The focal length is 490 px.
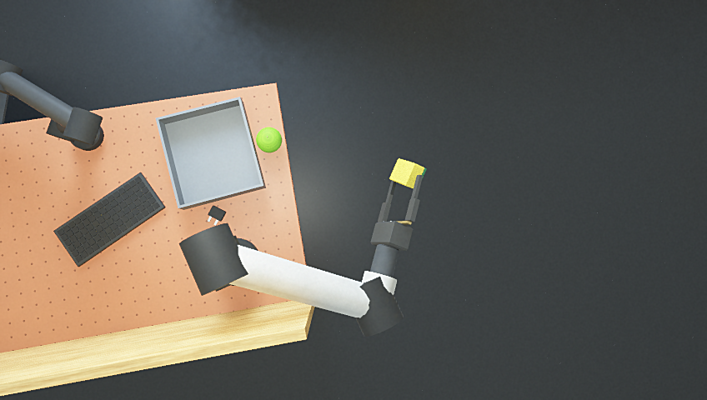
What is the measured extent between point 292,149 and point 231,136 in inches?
26.22

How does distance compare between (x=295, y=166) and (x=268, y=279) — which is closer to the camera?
(x=268, y=279)

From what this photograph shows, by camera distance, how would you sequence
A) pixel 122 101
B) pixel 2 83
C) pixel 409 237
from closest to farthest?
pixel 409 237, pixel 2 83, pixel 122 101

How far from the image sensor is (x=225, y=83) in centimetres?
216.5

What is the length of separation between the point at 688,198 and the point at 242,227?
2003mm

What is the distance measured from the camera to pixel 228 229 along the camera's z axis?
99.9 cm

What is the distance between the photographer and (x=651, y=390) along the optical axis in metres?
2.127

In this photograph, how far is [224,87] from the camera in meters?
2.164

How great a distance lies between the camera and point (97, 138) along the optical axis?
1.445 metres

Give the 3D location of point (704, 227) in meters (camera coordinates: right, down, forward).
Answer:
(1.591, 0.123, 2.209)

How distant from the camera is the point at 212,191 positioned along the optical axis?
4.841 feet

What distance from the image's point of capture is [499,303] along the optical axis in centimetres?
213.1

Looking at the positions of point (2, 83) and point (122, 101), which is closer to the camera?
point (2, 83)

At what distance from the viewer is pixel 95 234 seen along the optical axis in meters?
1.433

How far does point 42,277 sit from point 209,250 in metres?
0.801

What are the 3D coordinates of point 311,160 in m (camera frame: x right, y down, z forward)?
(-0.186, -0.175, 2.151)

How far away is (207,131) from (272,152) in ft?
0.684
